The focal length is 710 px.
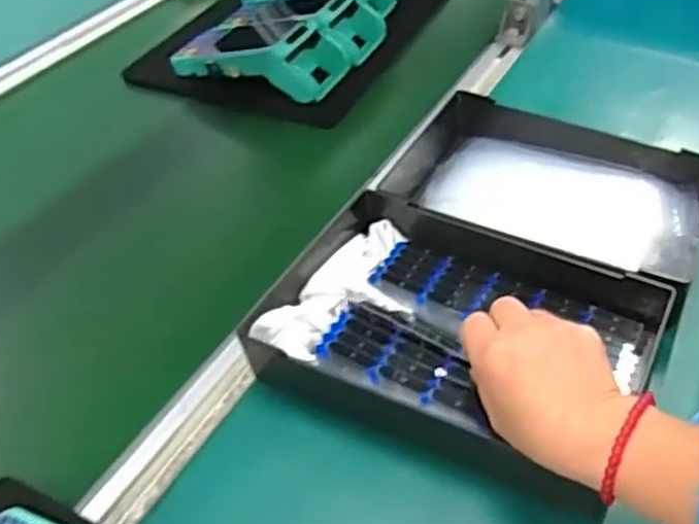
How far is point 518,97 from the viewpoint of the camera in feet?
2.54

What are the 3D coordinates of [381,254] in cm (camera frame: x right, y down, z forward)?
(3.0, -0.6, 56.6)

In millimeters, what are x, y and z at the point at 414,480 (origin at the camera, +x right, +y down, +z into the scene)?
(45, 141, 462)

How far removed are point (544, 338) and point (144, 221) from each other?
485mm

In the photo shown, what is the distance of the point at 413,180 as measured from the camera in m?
0.62

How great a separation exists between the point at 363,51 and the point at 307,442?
0.48 metres

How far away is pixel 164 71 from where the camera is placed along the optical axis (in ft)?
2.73

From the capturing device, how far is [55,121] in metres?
0.99

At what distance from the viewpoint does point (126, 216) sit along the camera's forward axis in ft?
2.47

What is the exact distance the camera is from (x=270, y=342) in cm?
49.0

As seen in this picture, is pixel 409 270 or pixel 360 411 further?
pixel 409 270

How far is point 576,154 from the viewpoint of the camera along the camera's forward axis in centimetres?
63.8

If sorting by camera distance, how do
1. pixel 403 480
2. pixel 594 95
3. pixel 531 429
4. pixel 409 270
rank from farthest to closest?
pixel 594 95, pixel 409 270, pixel 403 480, pixel 531 429

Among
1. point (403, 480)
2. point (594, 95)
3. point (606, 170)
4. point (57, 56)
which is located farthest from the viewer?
point (57, 56)

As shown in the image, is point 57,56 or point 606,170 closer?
point 606,170

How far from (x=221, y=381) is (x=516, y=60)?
0.50 m

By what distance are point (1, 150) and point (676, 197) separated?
0.76 m

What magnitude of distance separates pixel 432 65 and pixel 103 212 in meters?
0.86

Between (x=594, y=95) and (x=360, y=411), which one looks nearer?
(x=360, y=411)

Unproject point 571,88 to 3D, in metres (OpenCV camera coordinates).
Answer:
(0.254, -0.200, 0.770)

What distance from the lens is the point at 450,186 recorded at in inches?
24.84

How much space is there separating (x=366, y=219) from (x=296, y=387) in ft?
0.49

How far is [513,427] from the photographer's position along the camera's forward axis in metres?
0.38
